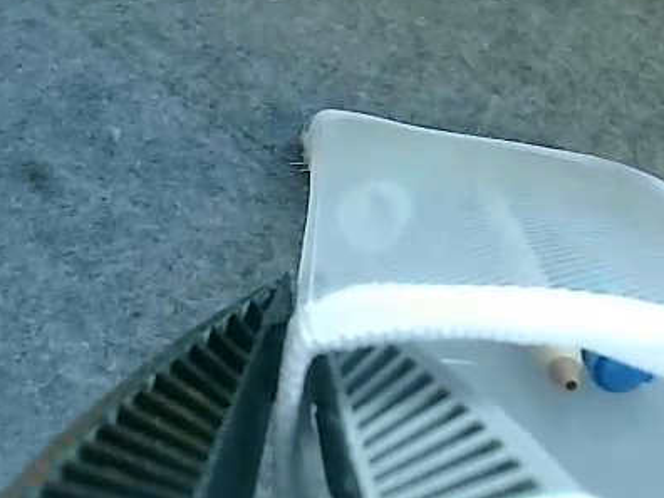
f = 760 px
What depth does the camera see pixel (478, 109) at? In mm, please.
About 316 mm.
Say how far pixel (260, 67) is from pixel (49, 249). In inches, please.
That's roughly 4.3 in.
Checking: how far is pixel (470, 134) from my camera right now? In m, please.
The camera is 0.311 m from pixel (470, 134).
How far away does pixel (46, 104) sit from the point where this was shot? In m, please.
Its depth is about 0.283 m.
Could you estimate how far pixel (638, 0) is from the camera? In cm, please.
Its depth is about 35.3 cm.
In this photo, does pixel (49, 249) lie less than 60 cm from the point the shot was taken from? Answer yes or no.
Yes.
